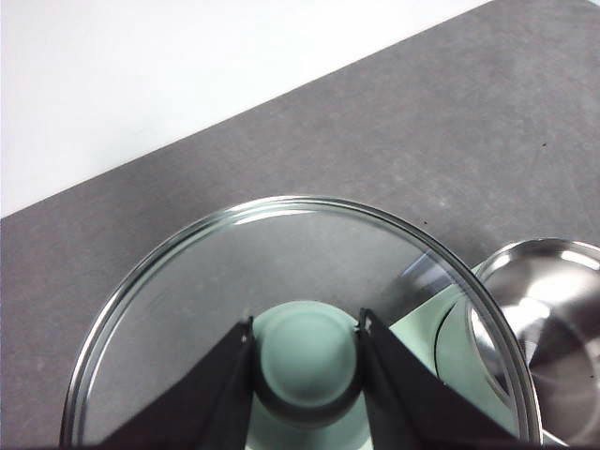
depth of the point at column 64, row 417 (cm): 13.8
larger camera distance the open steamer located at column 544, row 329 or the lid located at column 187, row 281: lid
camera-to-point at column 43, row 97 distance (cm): 43.6
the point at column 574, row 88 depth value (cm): 65.2
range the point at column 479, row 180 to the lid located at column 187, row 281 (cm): 38.2
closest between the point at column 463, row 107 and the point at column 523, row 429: point at column 523, row 429
